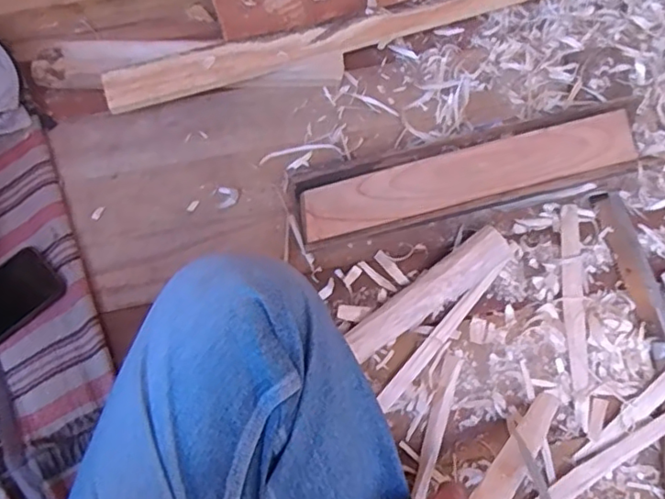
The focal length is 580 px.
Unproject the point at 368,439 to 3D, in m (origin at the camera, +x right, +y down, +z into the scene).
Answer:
(0.029, 0.157, 0.481)

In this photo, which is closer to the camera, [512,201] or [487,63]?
[512,201]

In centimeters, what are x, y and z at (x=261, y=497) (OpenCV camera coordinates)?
(-4.9, 17.2, 40.5)

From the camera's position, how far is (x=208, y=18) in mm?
785

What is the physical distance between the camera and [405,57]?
0.77 meters

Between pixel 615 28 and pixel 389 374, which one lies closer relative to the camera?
pixel 389 374

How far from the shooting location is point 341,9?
29.81 inches

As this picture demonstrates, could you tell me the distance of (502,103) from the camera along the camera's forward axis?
2.436ft

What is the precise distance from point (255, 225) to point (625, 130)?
45.0cm

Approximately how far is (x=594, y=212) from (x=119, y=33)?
660 millimetres

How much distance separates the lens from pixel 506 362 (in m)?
0.63

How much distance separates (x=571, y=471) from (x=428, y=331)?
0.653ft

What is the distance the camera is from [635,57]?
2.535 ft

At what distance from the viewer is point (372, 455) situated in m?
0.48

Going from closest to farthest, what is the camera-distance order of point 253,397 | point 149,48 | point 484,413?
point 253,397, point 484,413, point 149,48

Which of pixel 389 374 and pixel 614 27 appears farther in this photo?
pixel 614 27

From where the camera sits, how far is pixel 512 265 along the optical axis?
2.211ft

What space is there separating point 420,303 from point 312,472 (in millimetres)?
264

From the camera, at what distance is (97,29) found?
0.79 meters

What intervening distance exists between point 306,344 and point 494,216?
0.37 meters

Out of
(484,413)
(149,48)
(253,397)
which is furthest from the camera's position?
(149,48)

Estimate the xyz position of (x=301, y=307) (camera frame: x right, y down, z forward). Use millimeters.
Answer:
(-23, 43, 428)

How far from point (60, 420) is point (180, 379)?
0.927 ft
